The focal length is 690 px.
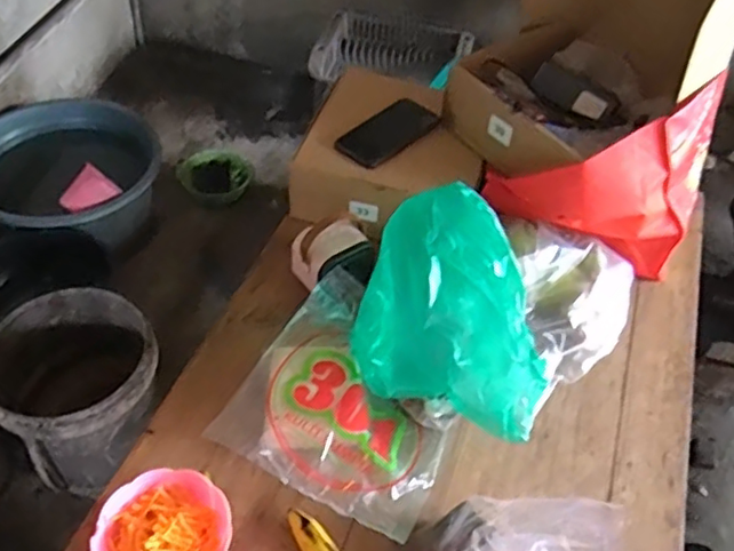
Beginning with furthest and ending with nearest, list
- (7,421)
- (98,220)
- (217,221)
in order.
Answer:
1. (217,221)
2. (98,220)
3. (7,421)

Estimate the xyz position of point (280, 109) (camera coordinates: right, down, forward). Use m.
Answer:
(-0.328, -0.632, 2.636)

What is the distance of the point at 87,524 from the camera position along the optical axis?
69.7 cm

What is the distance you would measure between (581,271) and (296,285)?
388 mm

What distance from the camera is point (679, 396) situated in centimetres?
88.4

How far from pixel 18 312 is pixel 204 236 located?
643 mm

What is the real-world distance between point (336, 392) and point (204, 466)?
0.168 meters

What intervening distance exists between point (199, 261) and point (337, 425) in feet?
4.158

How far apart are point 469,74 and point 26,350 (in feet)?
3.569

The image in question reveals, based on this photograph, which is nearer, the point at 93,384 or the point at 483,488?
the point at 483,488

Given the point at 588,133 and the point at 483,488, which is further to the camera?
the point at 588,133

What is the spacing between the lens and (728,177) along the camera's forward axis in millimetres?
2504

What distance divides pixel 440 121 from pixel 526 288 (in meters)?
0.301

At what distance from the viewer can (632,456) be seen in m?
0.821

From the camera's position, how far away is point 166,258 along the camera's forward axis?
1.951 meters

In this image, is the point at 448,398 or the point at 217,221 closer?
the point at 448,398

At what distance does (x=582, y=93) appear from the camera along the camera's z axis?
1034 millimetres

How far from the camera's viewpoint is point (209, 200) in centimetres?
212.0

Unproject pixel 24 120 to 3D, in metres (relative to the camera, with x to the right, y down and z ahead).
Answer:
(-0.974, -0.441, 1.973)

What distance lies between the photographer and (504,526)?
2.227 ft

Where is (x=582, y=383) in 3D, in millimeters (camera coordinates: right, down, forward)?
(275, 138, 887)

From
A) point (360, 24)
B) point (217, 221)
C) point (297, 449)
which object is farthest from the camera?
point (360, 24)

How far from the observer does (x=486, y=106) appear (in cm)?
95.6
